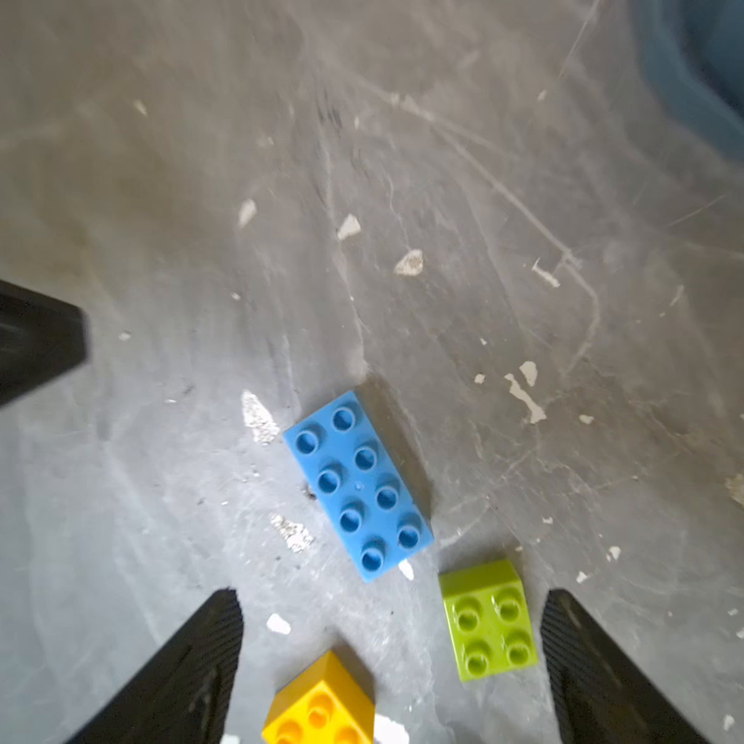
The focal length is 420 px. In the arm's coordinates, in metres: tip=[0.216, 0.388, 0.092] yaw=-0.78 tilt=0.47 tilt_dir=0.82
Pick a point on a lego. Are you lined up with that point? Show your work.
Lego: at (335, 442)
Spot straight below the gripper: (389, 517)
Gap right in the image ≈ -0.020 m
Gap up in the image ≈ 0.026 m
Image right, in the arm's axes = (cos(yaw), sin(yaw)) = (cos(-0.78), sin(-0.78)) = (0.711, -0.703)
Image up, in the arm's axes = (-sin(yaw), cos(yaw)) = (0.703, 0.711)
Move = gap right × image right + gap up × image up = -0.020 × (0.711, -0.703) + 0.026 × (0.703, 0.711) = (0.004, 0.033) m
Target = tip + move = (0.216, 0.388) + (0.004, 0.033) = (0.220, 0.421) m
Length of the move = √(0.004² + 0.033²) = 0.033 m
Lined up (within 0.02 m)? 0.033 ≥ 0.02, so no
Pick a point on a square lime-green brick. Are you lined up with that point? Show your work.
Square lime-green brick: at (483, 595)
Spot straight below the gripper: (389, 517)
Gap right in the image ≈ 0.037 m
Gap up in the image ≈ -0.028 m
Image right, in the arm's axes = (cos(yaw), sin(yaw)) = (cos(-0.78), sin(-0.78)) = (0.711, -0.703)
Image up, in the arm's axes = (-sin(yaw), cos(yaw)) = (0.703, 0.711)
Move = gap right × image right + gap up × image up = 0.037 × (0.711, -0.703) + (-0.028) × (0.703, 0.711) = (0.007, -0.046) m
Target = tip + move = (0.216, 0.388) + (0.007, -0.046) = (0.223, 0.342) m
Length of the move = √(0.007² + (-0.046)²) = 0.047 m
Lined up (within 0.02 m)? 0.047 ≥ 0.02, so no
